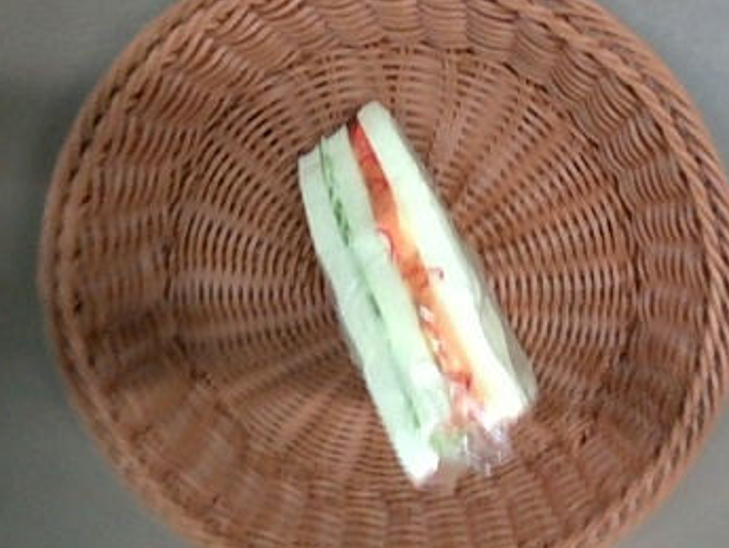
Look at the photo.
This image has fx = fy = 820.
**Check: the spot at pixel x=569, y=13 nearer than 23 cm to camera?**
nope

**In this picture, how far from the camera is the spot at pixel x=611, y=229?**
36.8 cm

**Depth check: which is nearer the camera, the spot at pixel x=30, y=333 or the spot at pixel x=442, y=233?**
the spot at pixel x=442, y=233

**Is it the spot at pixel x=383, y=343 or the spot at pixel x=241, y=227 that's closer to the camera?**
the spot at pixel x=383, y=343

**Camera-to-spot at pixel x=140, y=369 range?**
39.4 cm

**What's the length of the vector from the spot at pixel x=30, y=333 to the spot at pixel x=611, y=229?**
28.8 cm

